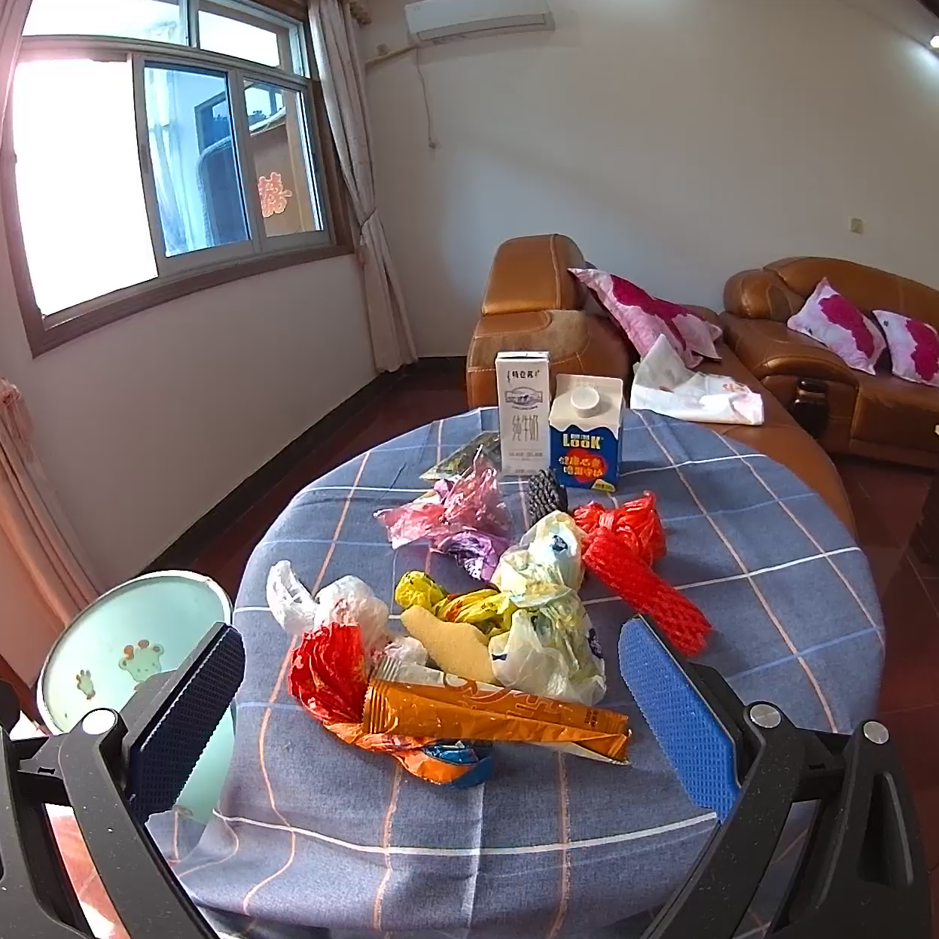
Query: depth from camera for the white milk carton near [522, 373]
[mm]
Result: The depth is 449 millimeters.
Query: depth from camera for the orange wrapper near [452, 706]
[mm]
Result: The depth is 224 millimeters.
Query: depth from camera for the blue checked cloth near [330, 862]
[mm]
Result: The depth is 196 millimeters.
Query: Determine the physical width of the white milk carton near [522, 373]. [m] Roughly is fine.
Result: 0.05 meters
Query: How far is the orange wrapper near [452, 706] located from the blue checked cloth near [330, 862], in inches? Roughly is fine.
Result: Around 5 inches.
